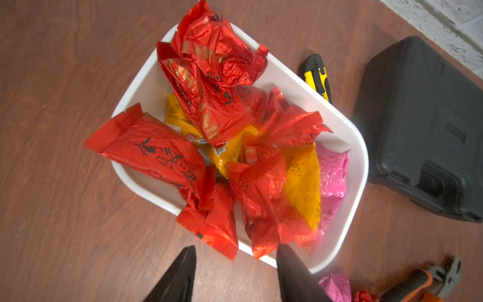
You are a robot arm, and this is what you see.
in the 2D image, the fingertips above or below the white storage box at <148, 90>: below
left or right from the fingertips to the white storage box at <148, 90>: left
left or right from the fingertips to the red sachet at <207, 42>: left
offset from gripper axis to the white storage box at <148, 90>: 80 mm left, then 68 mm up
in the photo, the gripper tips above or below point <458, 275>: above
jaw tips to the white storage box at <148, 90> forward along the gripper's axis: 97 mm
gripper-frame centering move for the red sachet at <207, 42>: 26 mm left, then 103 mm up
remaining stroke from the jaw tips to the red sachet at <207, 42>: 103 mm
